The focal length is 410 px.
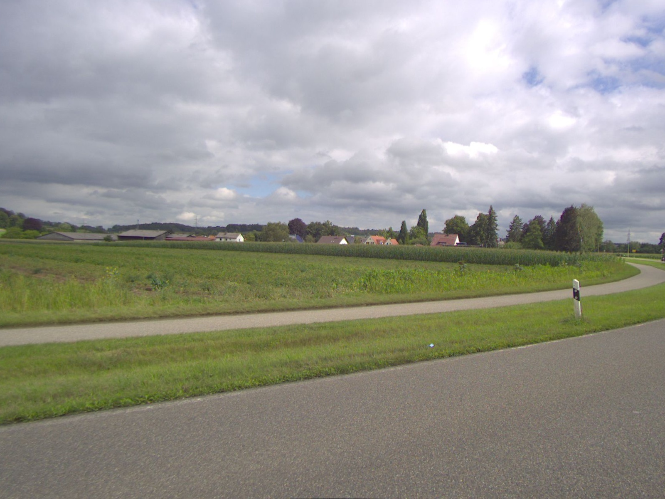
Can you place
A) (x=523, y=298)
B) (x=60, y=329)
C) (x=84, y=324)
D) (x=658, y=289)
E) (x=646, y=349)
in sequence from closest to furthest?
1. (x=646, y=349)
2. (x=60, y=329)
3. (x=84, y=324)
4. (x=523, y=298)
5. (x=658, y=289)

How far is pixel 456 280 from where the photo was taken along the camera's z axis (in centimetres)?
1847

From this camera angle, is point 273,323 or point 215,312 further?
point 215,312

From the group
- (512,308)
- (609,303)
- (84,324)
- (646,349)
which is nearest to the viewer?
(646,349)

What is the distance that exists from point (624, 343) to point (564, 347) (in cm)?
115

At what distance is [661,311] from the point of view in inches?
451

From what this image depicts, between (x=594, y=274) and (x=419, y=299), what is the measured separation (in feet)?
69.1

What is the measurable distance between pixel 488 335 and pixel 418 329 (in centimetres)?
155

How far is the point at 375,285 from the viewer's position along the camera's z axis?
16.0m

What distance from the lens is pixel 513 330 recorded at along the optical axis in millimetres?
8046

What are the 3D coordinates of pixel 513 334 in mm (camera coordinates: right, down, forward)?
(3436, 1557, 7693)

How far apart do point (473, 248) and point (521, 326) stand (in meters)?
59.2

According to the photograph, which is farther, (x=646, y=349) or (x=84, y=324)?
(x=84, y=324)

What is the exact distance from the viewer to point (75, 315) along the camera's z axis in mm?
9492

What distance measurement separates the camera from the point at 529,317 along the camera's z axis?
10.0 metres

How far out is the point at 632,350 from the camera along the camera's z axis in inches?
261

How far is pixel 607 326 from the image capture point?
29.4 feet

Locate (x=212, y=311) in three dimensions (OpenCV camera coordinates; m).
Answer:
(-3.12, 1.55, 10.70)

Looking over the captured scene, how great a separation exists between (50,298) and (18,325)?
1.94m

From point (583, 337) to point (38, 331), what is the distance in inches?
411

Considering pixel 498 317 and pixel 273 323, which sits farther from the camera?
pixel 498 317

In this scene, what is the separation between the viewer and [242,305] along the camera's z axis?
37.8ft

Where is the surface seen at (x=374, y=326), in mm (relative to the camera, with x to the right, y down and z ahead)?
(918, 1622, 8924)
